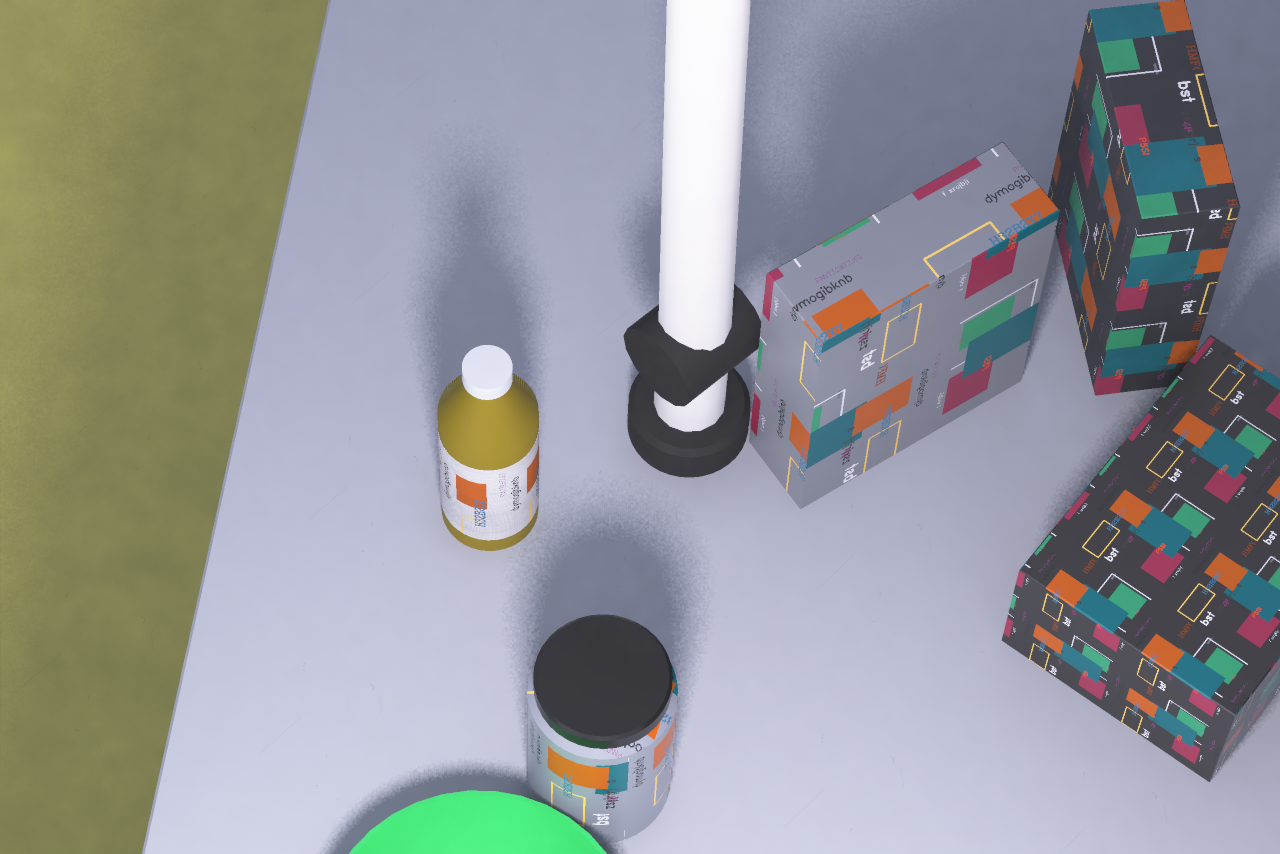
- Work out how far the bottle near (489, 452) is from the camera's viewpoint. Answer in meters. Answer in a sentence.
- It's 2.28 meters away.
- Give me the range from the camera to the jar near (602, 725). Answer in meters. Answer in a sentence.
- The camera is 2.17 meters from the jar near (602, 725).
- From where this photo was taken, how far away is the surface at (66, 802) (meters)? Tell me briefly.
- 3.02 meters.
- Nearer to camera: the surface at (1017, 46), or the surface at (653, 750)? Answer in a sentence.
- The closer one is the surface at (653, 750).
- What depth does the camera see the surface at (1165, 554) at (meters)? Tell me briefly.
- Around 2.29 meters.
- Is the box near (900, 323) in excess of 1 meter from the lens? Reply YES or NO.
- YES
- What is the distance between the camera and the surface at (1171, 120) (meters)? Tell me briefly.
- Close to 2.30 meters.
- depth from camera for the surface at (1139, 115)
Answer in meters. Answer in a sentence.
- Its depth is about 2.30 meters.
